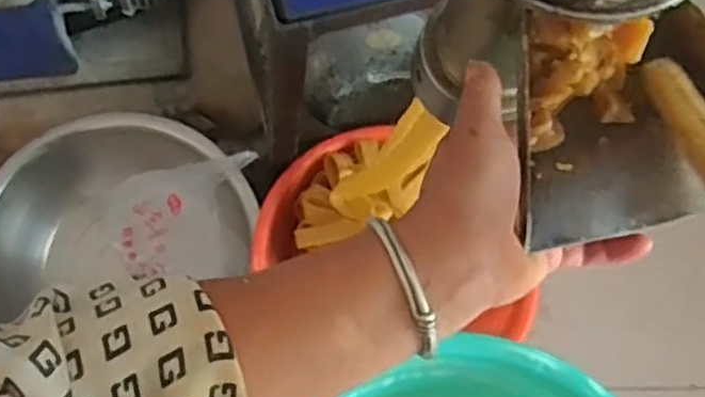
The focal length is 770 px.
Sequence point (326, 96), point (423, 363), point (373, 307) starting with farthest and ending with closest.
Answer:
point (326, 96), point (423, 363), point (373, 307)

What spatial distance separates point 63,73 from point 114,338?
1249 millimetres

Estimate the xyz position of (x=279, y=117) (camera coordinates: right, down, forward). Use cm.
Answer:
(-9.7, -10.7, 101.9)

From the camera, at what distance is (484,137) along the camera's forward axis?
0.38 meters

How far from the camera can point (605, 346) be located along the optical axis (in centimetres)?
143.7

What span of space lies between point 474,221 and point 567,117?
0.12 m

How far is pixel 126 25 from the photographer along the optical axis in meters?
1.47

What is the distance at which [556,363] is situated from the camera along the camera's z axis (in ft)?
2.51

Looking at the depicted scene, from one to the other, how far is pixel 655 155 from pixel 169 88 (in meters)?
1.22

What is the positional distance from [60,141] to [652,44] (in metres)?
1.06

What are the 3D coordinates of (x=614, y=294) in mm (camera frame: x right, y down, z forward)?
(460, 169, 1437)

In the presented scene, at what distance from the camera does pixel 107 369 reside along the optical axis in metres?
0.32

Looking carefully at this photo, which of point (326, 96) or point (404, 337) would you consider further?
point (326, 96)

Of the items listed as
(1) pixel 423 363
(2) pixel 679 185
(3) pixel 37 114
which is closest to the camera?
(2) pixel 679 185

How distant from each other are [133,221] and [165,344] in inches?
39.36

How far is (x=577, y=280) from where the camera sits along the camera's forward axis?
1.47m

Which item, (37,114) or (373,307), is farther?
(37,114)

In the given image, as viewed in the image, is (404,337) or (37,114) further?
(37,114)

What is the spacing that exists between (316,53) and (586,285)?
0.66 meters

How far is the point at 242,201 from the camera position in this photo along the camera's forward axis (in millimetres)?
1269

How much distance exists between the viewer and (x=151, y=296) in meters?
0.34

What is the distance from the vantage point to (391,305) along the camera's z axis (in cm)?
35.4

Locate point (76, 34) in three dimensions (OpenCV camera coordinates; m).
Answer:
(-0.530, -0.315, 1.433)
